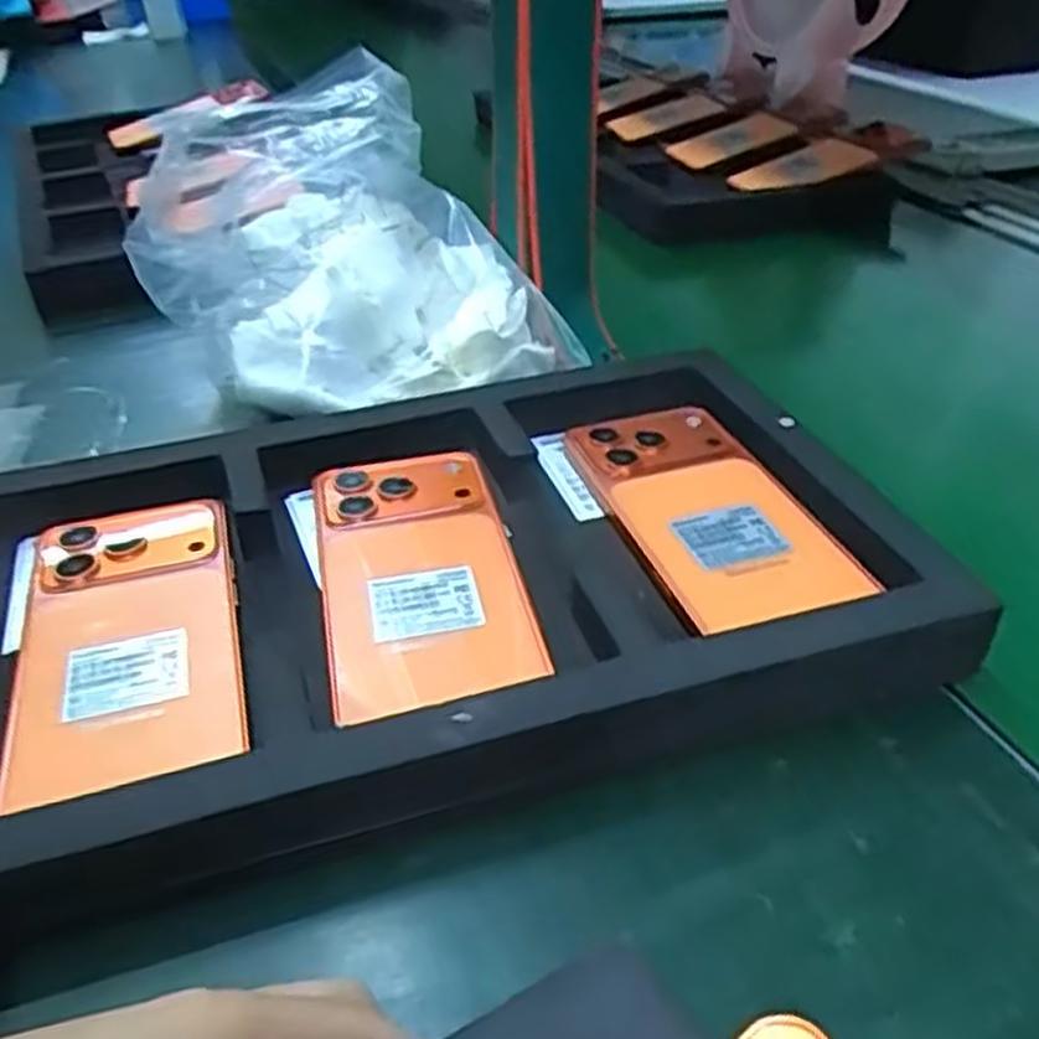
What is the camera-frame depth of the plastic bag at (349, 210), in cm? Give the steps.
Edges: (160, 132), (590, 361)
Physical size across the line of sight ≈ 26.1 cm
Apparent size = √((590 − 160)² + (361 − 132)²) = 487 px
Focal length ≈ 970 px
Depth = focal length × physical size / apparent size = 970 × 26.1 / 487 = 52.0 cm
